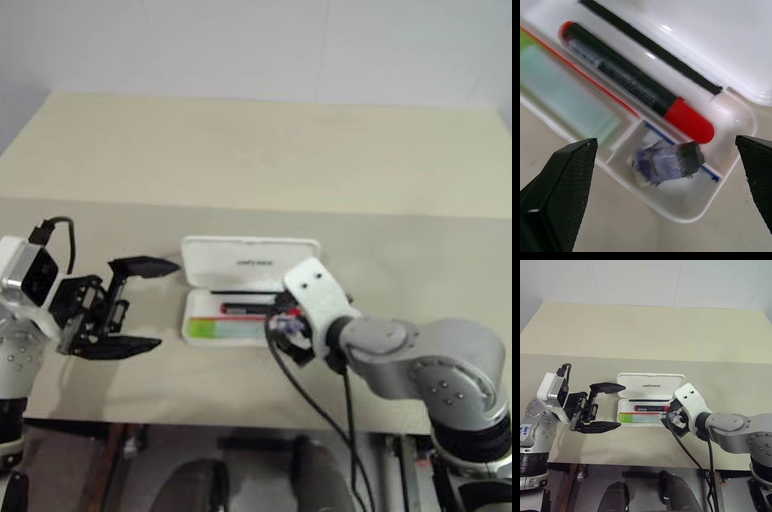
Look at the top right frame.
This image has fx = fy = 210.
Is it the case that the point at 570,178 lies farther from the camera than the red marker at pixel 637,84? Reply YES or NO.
NO

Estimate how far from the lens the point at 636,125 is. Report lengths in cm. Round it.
about 13 cm

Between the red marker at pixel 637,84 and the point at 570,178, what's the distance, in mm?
about 91 mm

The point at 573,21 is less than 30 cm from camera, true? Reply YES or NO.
YES

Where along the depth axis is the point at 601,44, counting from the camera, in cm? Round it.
about 15 cm

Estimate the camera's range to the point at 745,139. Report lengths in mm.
about 96 mm

